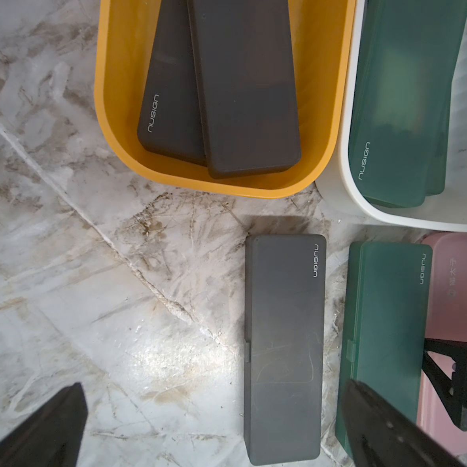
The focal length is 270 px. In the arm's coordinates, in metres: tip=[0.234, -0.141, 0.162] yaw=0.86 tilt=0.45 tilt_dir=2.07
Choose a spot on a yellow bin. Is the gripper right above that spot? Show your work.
Yellow bin: at (319, 20)
Going straight down, the gripper lands at: (186, 297)
Offset right in the picture ≈ 0.105 m
Offset up in the picture ≈ 0.213 m
Picture right, in the arm's axes = (cos(yaw), sin(yaw)) = (cos(0.86), sin(0.86)) = (0.652, 0.758)
Picture up, in the arm's axes = (-sin(yaw), cos(yaw)) = (-0.758, 0.652)
Move = offset right * picture right + offset up * picture up = 0.105 * (0.652, 0.758) + 0.213 * (-0.758, 0.652) = (-0.093, 0.218) m
New position = tip + move = (0.234, -0.141) + (-0.093, 0.218) = (0.141, 0.077) m
Distance to move = sqrt((-0.093)^2 + 0.218^2) = 0.237 m
Lined up (within 0.02 m)? 0.237 >= 0.02, so no
